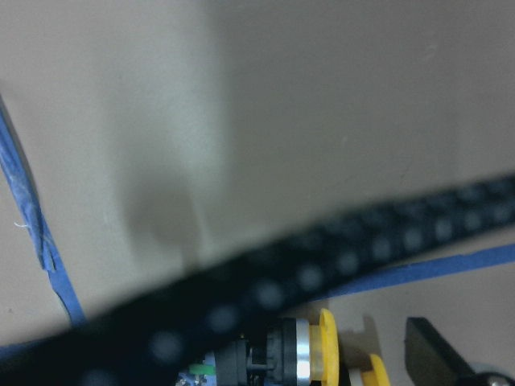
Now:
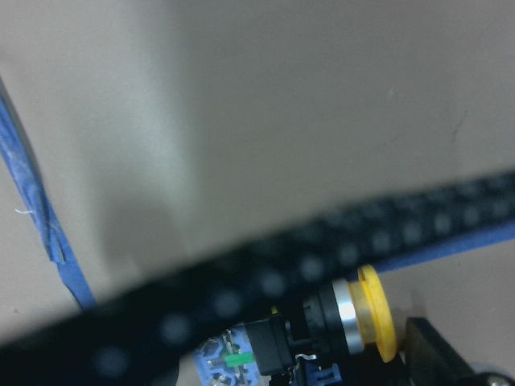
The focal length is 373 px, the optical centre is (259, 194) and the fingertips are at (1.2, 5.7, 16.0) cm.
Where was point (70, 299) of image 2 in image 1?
[58, 303]
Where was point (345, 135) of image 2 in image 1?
[305, 174]
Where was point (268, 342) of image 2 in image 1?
[230, 362]
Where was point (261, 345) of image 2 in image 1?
[224, 363]
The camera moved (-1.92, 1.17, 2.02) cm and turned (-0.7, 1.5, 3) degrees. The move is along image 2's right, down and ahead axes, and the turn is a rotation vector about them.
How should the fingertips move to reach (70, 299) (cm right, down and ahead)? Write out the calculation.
Same point in image 1: (58, 303)
Lens distortion: small
Corrected for the turn = (58, 303) rotated by (0.7, -1.5, -3) degrees = (52, 310)
Shift in x = 52 - 70 = -18 px
Pixels from centre = 52 - 259 = -207 px
Depth = (focal length * move right - pixels from centre * move ahead) / shift = (373 * (-1.92) - (-207) * 2.02) / (-18) = (-716.16 - (-418.14)) / (-18) = -298.02 / (-18) = 16.6 cm
Right of the camera = (x - centre x) * depth / focal length = (70 - 259) * 16.6 / 373 = -8.4 cm
Down from the camera = (y - centre y) * depth / focal length = (299 - 194) * 16.6 / 373 = 4.7 cm
From the fingertips = (right, down, depth) - fingertips = (-8.4, 4.7, 16.6) - (1.2, 5.7, 16.0) = (-9.6, -1.0, 0.6) cm
Between the fingers? no
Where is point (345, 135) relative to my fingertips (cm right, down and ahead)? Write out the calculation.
Same point in image 1: (305, 174)
Lens distortion: small
Corrected for the turn = (305, 174) rotated by (0.7, -1.5, -3) degrees = (294, 167)
Shift in x = 294 - 345 = -51 px
Pixels from centre = 294 - 259 = 35 px
Depth = (focal length * move right - pixels from centre * move ahead) / shift = (373 * (-1.92) - 35 * 2.02) / (-51) = (-716.16 - 70.7) / (-51) = -786.86 / (-51) = 15.4 cm
Right of the camera = (x - centre x) * depth / focal length = (345 - 259) * 15.4 / 373 = 3.6 cm
Down from the camera = (y - centre y) * depth / focal length = (135 - 194) * 15.4 / 373 = -2.4 cm
From the fingertips = (right, down, depth) - fingertips = (3.6, -2.4, 15.4) - (1.2, 5.7, 16.0) = (2.4, -8.1, -0.6) cm
Between the fingers? no
